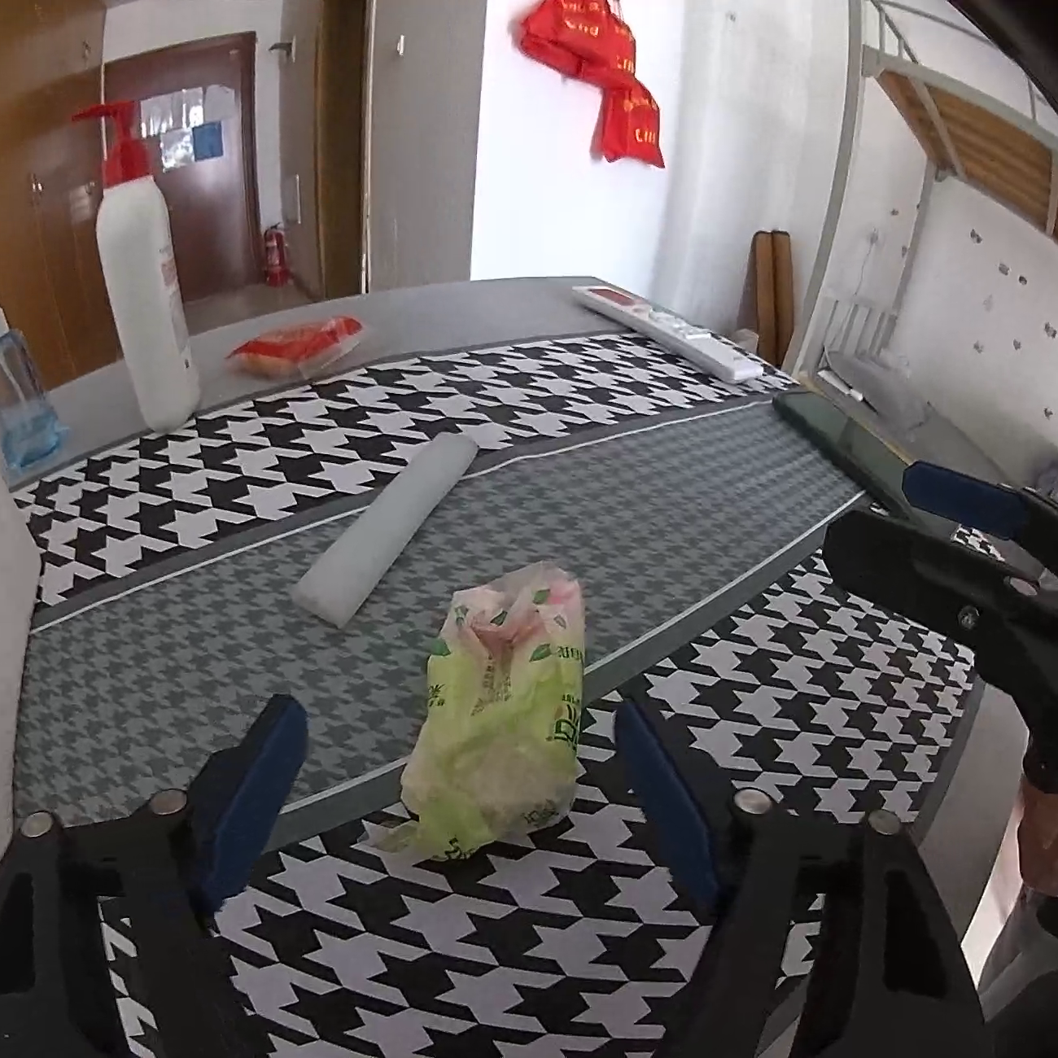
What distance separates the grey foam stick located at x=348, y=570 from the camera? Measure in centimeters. Estimated at 16.6 centimeters.
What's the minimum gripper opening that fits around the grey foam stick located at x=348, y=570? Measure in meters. Approximately 0.020 meters.
